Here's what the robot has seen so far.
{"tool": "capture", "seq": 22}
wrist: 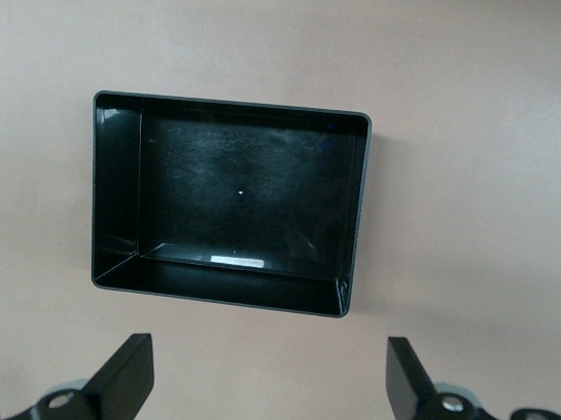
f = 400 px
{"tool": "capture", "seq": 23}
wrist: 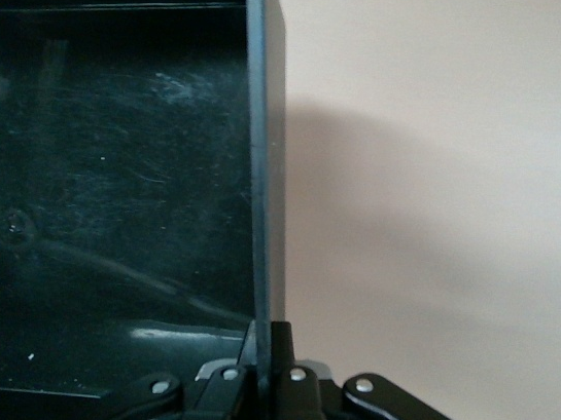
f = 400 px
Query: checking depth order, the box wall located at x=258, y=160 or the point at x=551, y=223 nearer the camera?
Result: The box wall located at x=258, y=160.
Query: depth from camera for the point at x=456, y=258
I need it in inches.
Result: 12.9 inches.
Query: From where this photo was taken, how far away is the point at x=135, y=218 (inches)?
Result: 8.8 inches.
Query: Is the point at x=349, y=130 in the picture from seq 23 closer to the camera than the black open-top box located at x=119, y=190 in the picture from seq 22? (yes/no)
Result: Yes.
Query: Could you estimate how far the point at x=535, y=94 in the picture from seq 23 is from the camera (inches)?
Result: 11.8 inches.
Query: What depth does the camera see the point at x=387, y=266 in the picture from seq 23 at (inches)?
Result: 13.2 inches.
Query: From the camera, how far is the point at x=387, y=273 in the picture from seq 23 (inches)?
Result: 13.2 inches.
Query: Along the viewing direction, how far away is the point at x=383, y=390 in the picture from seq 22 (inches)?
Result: 22.7 inches.
